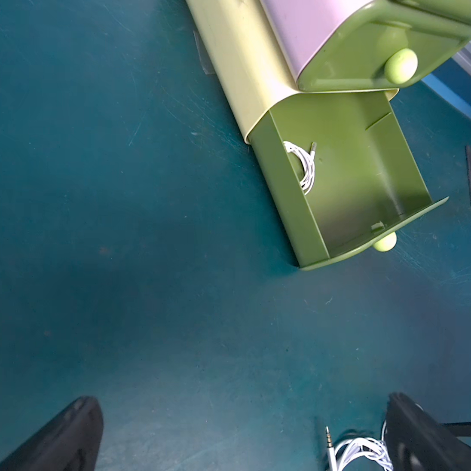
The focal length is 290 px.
Question: In order to align with the open bottom drawer at (x=364, y=169), should the arm translate left or right?
Answer: Right

Question: Give the depth of the open bottom drawer at (x=364, y=169) relative to the camera. (Unit: centimetres)
Answer: 35 cm

